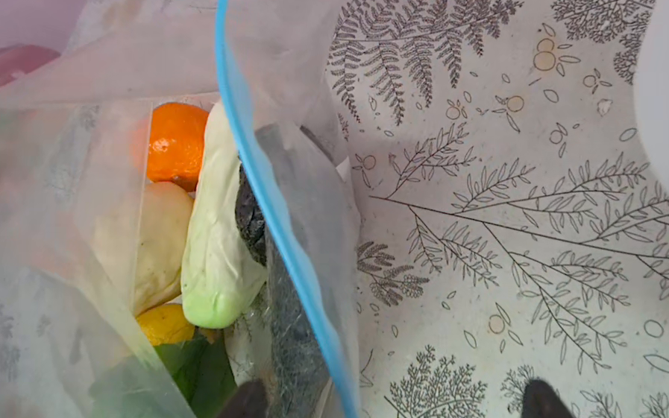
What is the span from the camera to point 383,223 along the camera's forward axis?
273mm

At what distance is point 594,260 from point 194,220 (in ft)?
0.67

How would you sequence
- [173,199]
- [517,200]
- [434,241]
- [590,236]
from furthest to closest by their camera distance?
[173,199] > [434,241] > [517,200] > [590,236]

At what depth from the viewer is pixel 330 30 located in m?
0.33

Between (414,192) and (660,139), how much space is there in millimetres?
163

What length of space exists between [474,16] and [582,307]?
149 millimetres

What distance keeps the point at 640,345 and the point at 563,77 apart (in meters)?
0.11

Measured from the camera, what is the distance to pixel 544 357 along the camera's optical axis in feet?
0.69

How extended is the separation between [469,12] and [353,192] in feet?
0.38

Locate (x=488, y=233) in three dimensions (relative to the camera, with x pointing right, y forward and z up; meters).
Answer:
(0.073, 0.235, -0.010)

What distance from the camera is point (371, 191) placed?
28.3cm

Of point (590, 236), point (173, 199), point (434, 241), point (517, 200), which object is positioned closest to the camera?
point (590, 236)

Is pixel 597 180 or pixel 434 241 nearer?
pixel 597 180

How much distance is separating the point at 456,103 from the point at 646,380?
14.3 centimetres

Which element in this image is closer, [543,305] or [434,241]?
[543,305]

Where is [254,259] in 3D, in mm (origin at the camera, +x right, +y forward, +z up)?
(-41, 283, -23)

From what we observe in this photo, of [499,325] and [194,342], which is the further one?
[194,342]

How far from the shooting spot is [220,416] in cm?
9.1

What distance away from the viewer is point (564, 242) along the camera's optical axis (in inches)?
8.34

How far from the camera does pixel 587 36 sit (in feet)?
0.71

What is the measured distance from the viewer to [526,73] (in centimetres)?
23.4

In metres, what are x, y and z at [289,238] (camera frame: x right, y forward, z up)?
(-0.008, 0.097, -0.004)

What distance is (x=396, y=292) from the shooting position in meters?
0.26
